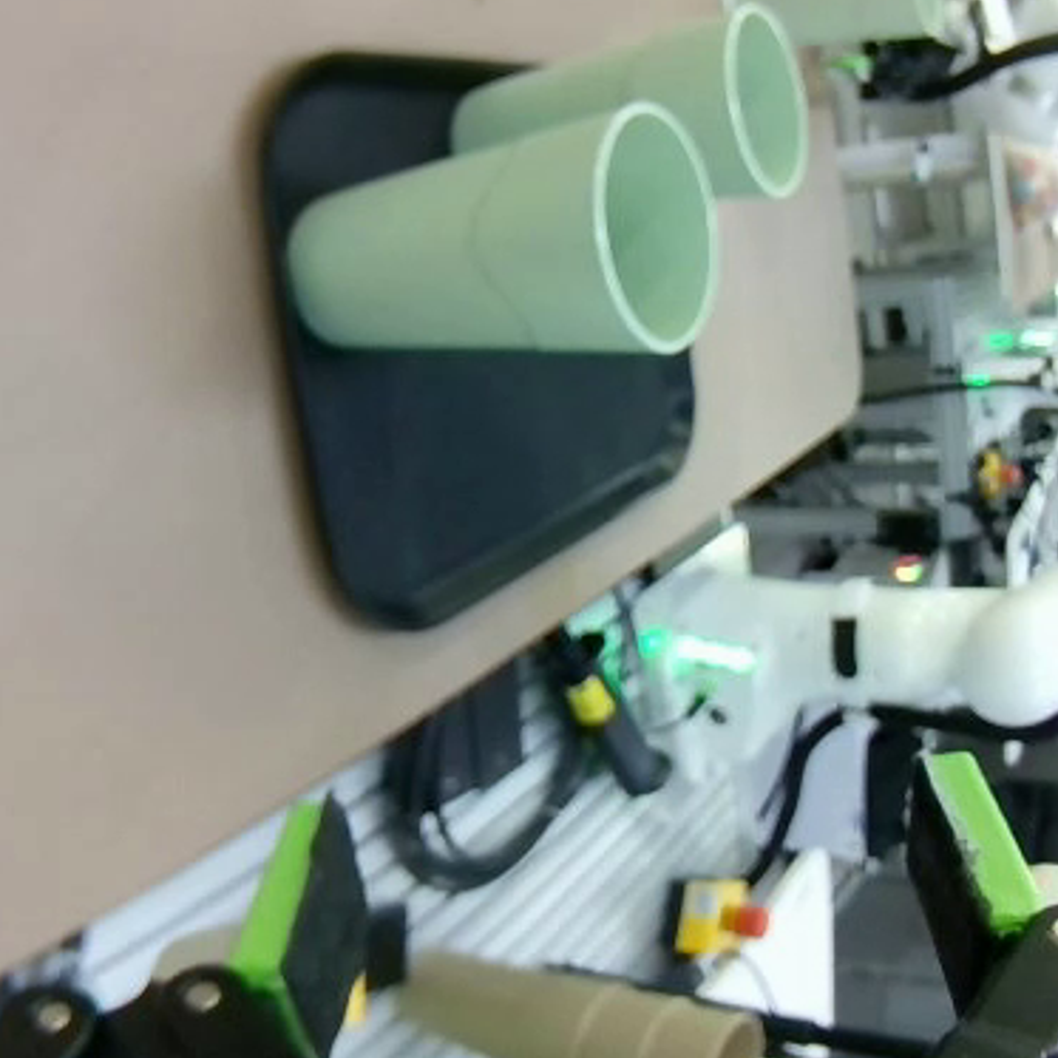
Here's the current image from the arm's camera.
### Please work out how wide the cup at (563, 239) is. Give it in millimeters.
A grasp on the cup at (563, 239) requires a jaw opening of about 72 millimeters.

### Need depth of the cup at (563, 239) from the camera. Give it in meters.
The distance between the lens and the cup at (563, 239) is 0.326 meters.

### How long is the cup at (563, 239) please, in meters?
Tip to tip, the cup at (563, 239) measures about 0.170 meters.

